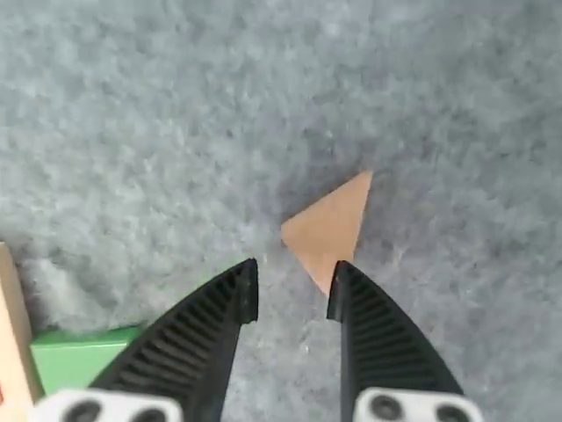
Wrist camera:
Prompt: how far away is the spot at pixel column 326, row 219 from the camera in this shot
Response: 126 mm

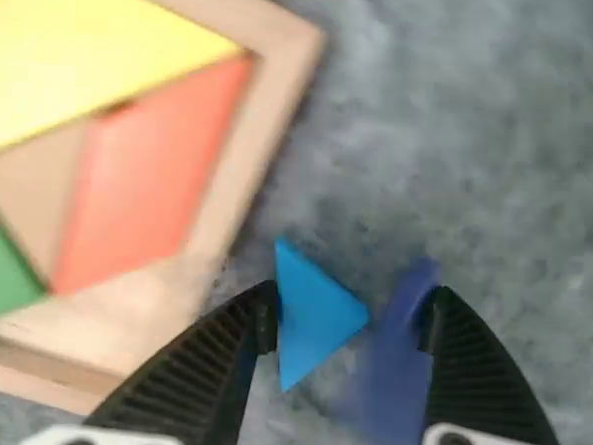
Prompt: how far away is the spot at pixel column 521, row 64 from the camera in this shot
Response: 102 mm

